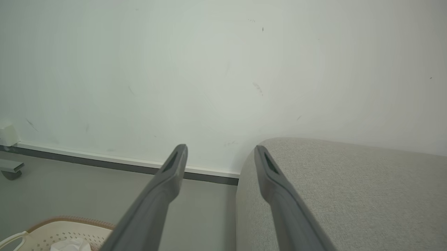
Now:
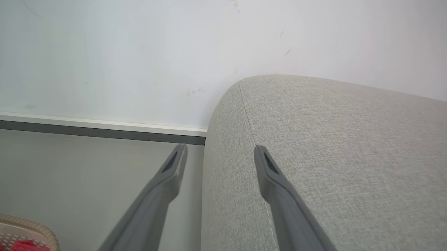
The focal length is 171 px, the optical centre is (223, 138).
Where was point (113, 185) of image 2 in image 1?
[167, 213]
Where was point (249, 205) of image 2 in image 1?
[271, 219]
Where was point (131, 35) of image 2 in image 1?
[192, 110]
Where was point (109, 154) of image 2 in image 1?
hidden
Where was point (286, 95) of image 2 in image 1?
[294, 155]
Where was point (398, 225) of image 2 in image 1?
[345, 228]
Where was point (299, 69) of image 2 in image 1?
[309, 129]
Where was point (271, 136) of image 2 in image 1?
hidden
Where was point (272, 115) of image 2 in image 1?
[284, 169]
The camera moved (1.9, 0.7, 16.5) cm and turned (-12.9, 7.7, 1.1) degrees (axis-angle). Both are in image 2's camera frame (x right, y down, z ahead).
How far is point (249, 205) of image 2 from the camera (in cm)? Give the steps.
In image 1: (271, 219)
Lens distortion: small
With the camera's turn undone = (271, 219) rotated by (12.9, -7.7, -1.1) degrees = (245, 174)
Disparity in y = 174 - 205 = -31 px
Pixels from centre = 174 - 138 = 36 px
Depth = (focal length * move down - pixels from centre * move ahead) / disparity = (171 * 0.7 - 36 * 16.5) / (-31) = (119.7 - 594) / (-31) = -474.3 / (-31) = 15.3 cm
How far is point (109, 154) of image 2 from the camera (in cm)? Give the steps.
In image 1: hidden, so can't triangulate
Estimated depth ~ 52.2 cm
